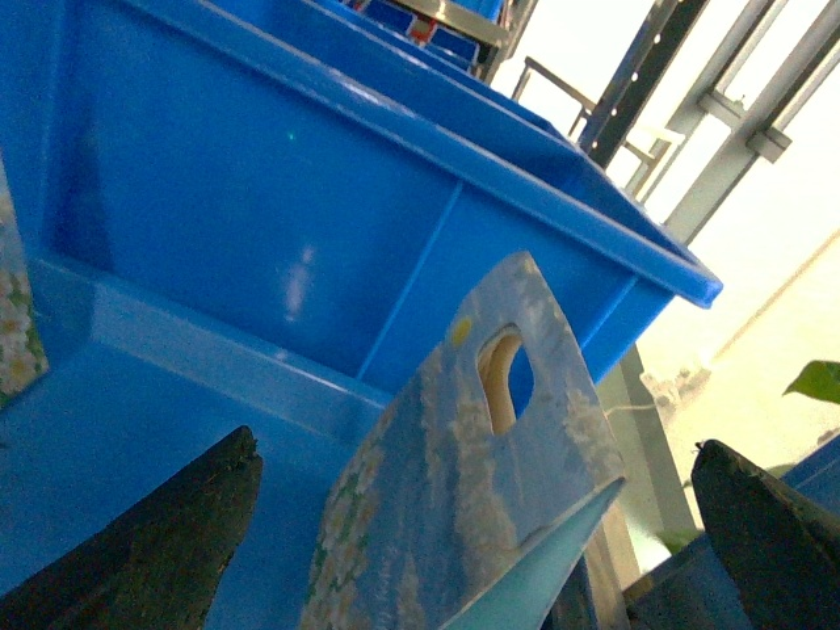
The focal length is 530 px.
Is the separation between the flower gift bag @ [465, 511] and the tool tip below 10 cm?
yes
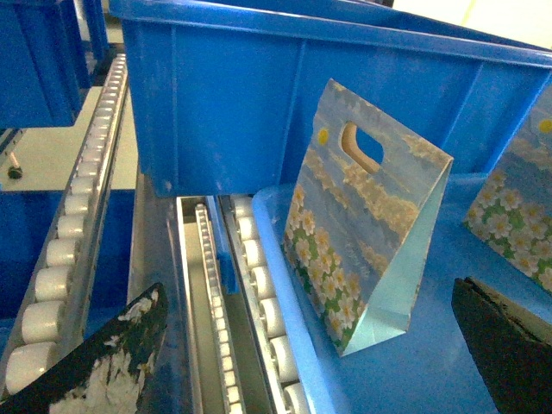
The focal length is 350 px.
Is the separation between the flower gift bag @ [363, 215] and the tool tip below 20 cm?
yes
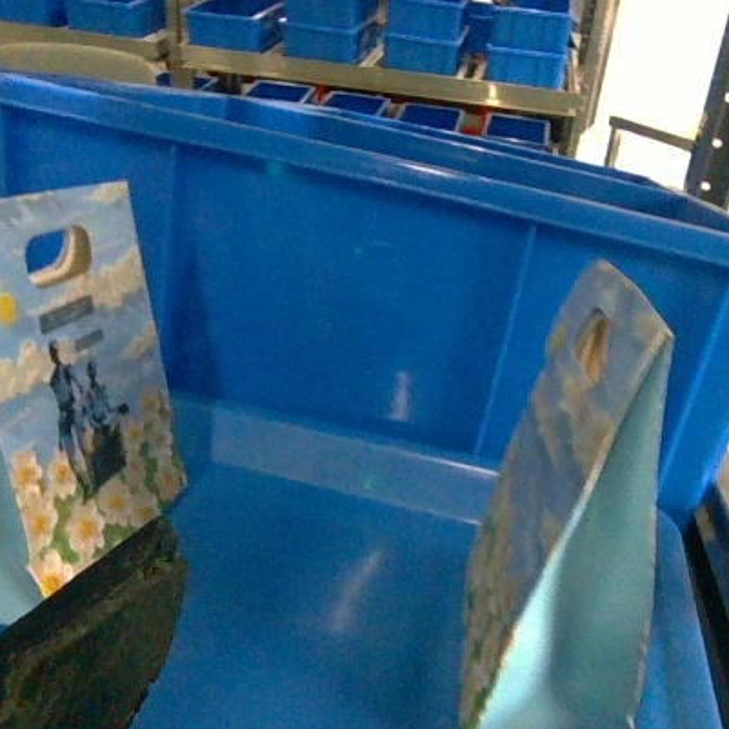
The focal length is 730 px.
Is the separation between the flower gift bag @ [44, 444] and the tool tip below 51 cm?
yes
